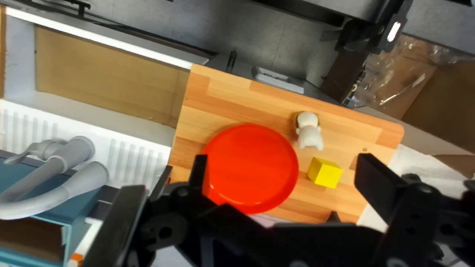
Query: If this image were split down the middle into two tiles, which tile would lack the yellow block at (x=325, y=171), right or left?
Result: left
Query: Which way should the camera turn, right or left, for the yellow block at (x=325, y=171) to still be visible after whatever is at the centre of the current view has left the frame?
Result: right
